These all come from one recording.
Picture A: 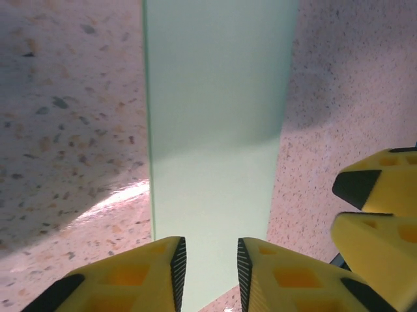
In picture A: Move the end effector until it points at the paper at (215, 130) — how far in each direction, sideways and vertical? right 0.1 cm and up 2.4 cm
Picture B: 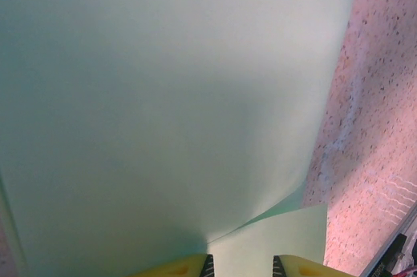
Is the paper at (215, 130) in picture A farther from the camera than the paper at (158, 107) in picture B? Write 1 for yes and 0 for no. 1
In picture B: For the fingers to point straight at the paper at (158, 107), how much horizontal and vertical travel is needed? left 1.7 cm and up 5.3 cm
